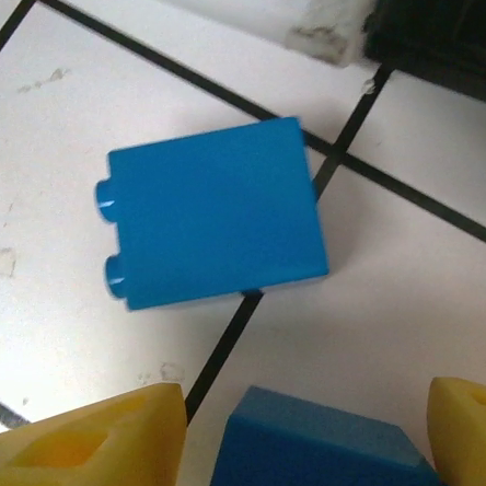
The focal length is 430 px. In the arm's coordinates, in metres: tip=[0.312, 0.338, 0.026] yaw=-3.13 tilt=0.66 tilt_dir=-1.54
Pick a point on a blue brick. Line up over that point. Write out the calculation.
Blue brick: pixel (316, 453)
Where the gripper would land: (303, 403)
Error right in the picture ≈ 0.002 m
Error up in the picture ≈ -0.005 m
Picture right, in the arm's axes = (cos(yaw), sin(yaw)) = (cos(-3.13), sin(-3.13)) = (-1.000, -0.012)
Picture up, in the arm's axes = (-sin(yaw), cos(yaw)) = (0.012, -1.000)
Move = error right · picture right + error up · picture up = 0.002 · (-1.000, -0.012) + (-0.005) · (0.012, -1.000) = (-0.002, 0.005) m
Target = tip + move = (0.312, 0.338) + (-0.002, 0.005) = (0.310, 0.343) m
Distance to move = √((-0.002)² + 0.005²) = 0.005 m
Lined up already (within 0.02 m)? 0.005 < 0.02, so yes
